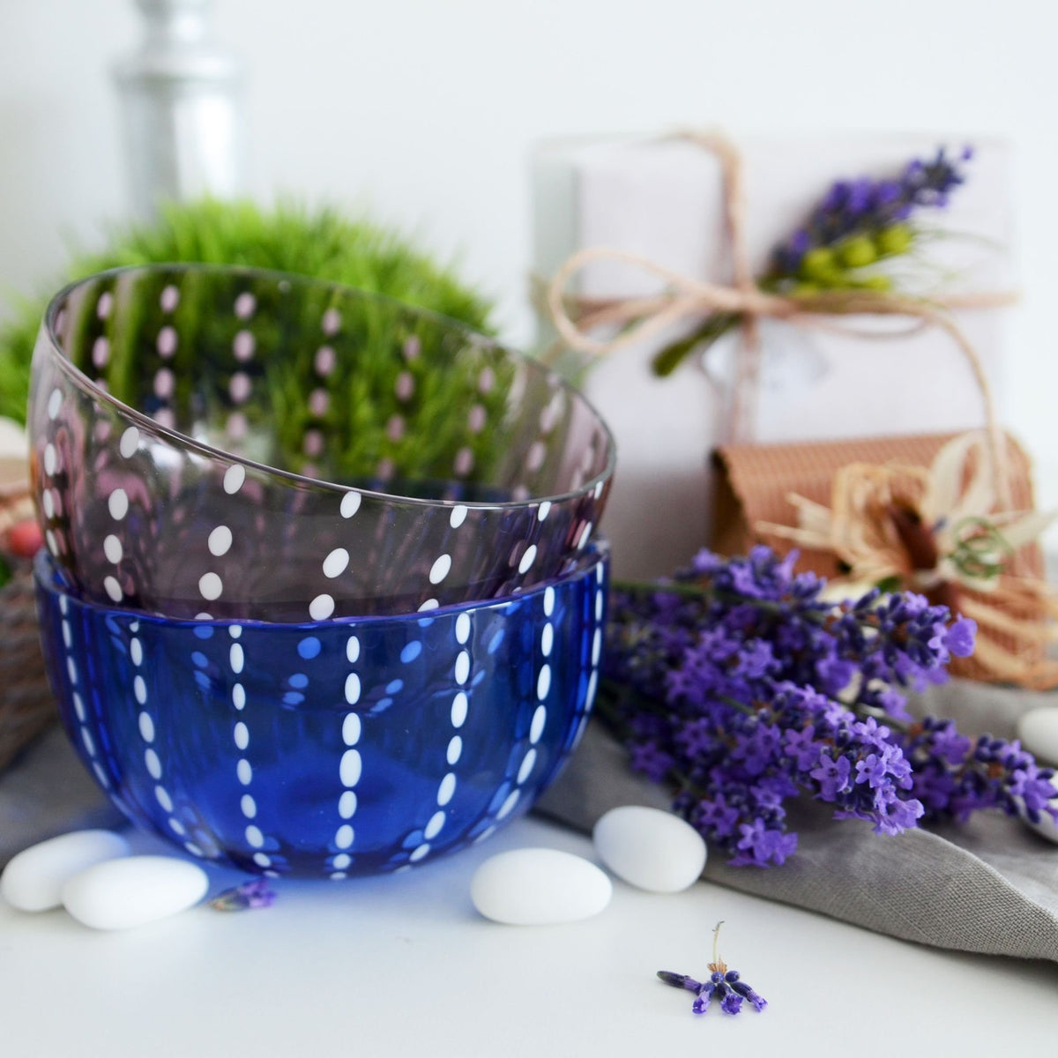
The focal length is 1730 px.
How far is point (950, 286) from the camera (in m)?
0.53
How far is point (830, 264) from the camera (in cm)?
51.7
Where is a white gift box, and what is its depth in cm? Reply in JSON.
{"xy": [794, 360], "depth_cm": 53.0}
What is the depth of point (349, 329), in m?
0.51
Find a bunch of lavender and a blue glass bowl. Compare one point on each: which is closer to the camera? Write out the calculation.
Bunch of lavender: pixel (842, 242), depth ≈ 51.7 cm
Blue glass bowl: pixel (328, 719), depth ≈ 37.9 cm
Comparison: 37.9 < 51.7
Closer: blue glass bowl
